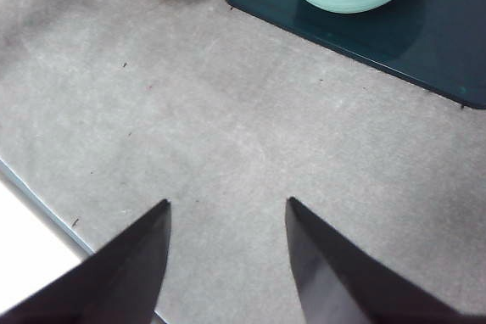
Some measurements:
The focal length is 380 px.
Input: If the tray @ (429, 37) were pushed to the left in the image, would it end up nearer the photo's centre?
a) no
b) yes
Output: b) yes
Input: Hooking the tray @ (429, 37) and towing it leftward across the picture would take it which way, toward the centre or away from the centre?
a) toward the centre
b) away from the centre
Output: a) toward the centre
